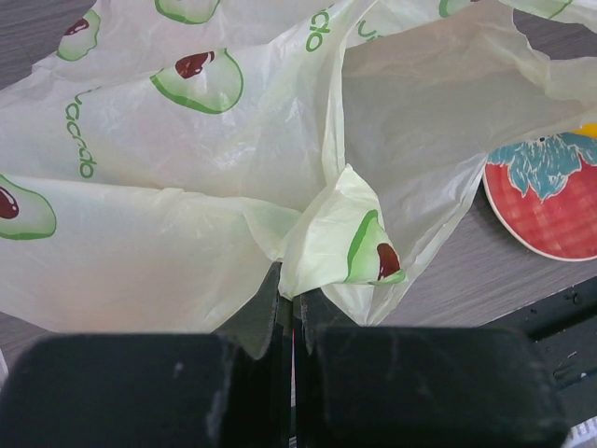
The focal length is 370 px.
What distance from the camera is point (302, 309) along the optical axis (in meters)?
0.095

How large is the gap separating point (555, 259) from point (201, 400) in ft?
1.495

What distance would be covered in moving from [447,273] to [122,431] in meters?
0.414

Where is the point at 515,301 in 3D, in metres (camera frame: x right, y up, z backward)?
(0.245, -0.085, -0.411)

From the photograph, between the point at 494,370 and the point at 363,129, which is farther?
the point at 363,129

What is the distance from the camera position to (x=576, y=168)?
0.416m

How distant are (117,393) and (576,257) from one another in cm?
48.0

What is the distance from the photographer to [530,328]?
42.6cm

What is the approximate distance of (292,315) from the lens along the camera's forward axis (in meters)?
0.096

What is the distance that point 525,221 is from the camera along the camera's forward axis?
0.398 metres

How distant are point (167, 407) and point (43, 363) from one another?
13 millimetres

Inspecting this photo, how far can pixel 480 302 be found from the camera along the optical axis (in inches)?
15.97

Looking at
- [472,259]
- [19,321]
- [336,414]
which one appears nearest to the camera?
[336,414]

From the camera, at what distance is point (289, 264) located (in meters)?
0.112

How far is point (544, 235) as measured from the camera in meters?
0.398

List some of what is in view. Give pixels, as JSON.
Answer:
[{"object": "bag", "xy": [140, 244]}]

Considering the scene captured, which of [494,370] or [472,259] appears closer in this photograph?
[494,370]

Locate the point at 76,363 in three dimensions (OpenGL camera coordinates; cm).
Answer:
(-2.0, -1.2, -3.3)
